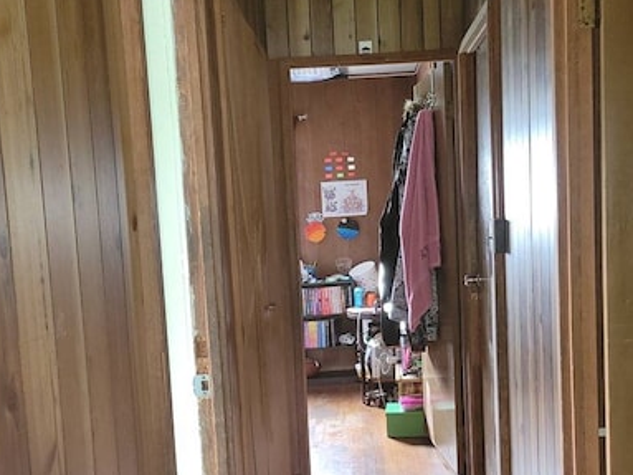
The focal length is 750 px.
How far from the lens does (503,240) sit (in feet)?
8.89

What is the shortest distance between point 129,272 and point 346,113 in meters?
5.07

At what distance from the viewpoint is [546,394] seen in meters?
2.12

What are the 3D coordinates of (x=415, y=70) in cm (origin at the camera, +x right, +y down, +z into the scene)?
(75, -125, 574)

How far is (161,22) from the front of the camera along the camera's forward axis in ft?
6.60

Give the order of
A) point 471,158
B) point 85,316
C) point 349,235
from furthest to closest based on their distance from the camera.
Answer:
point 349,235, point 471,158, point 85,316

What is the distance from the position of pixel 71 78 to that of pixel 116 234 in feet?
0.83

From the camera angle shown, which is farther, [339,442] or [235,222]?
[339,442]

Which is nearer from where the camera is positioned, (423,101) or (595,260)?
(595,260)

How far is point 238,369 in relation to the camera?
2.18 meters

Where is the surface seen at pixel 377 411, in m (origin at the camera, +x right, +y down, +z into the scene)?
(0.42, 1.21, 5.10)

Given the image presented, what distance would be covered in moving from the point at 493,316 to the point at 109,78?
2101 millimetres

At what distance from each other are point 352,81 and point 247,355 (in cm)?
419

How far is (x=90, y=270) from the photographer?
3.52 ft

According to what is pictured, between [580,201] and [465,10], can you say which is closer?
[580,201]

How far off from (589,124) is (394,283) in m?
2.26

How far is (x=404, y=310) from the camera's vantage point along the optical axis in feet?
12.9

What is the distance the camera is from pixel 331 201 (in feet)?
20.3

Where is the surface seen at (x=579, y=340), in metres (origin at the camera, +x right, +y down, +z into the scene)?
(0.65, 0.25, 1.81)

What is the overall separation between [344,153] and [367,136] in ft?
0.76

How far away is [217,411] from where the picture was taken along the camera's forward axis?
1.91 m

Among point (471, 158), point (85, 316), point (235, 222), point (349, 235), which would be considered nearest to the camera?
point (85, 316)

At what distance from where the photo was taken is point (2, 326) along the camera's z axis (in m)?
0.80
